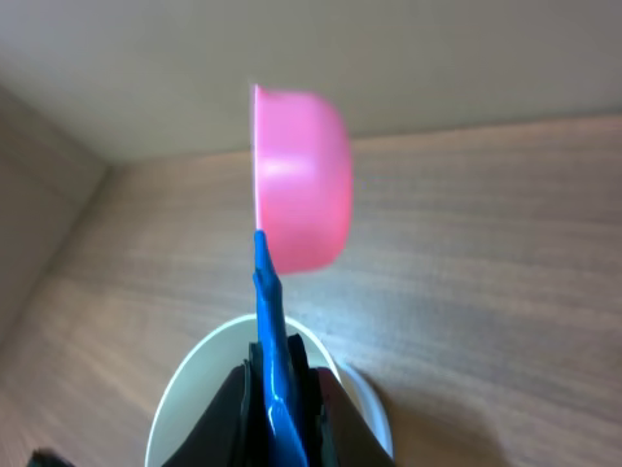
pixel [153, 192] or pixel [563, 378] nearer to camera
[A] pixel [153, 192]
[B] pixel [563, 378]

[B]

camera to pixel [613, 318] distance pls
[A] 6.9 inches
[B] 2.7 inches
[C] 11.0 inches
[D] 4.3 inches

[C]

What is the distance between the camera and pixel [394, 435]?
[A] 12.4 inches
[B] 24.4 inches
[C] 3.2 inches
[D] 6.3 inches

[A]

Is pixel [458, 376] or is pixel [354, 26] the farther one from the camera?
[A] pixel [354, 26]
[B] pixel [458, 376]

[A]

